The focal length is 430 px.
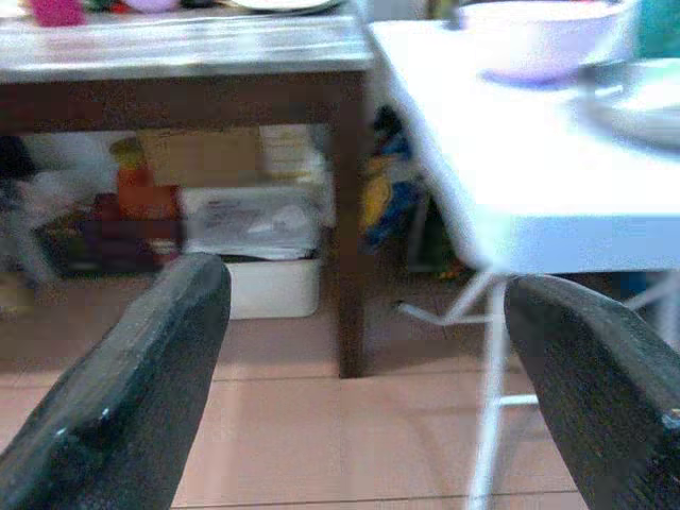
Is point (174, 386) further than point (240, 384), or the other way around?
point (240, 384)

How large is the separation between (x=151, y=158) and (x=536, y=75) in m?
0.99

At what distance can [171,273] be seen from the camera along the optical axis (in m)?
0.09

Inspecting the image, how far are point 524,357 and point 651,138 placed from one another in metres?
0.29

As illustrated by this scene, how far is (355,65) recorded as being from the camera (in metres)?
0.58

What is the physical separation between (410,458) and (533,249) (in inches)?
29.16

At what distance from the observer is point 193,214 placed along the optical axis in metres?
1.11

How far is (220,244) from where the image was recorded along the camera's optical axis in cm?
101.2

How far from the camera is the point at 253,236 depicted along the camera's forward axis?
103.3 centimetres

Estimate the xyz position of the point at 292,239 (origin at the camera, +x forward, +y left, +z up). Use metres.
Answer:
(1.027, 0.123, 0.035)

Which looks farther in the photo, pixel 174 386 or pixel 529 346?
pixel 529 346

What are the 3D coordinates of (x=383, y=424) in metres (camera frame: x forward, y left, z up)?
(0.917, -0.082, -0.362)

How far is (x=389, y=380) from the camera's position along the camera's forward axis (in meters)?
1.00

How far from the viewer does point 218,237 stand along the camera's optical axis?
1028 mm

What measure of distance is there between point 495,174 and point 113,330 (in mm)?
254

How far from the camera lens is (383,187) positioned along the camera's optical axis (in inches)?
38.18

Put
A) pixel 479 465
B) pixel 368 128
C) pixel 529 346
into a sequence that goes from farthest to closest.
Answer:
1. pixel 479 465
2. pixel 368 128
3. pixel 529 346

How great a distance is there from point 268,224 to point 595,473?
1020mm

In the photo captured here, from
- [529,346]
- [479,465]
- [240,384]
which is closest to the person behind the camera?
[529,346]

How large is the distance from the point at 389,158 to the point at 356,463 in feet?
2.12

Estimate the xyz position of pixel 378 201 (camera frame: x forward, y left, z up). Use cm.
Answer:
(100.5, -7.9, 12.3)

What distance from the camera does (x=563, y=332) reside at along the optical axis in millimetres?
80

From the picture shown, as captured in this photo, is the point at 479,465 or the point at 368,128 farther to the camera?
the point at 479,465
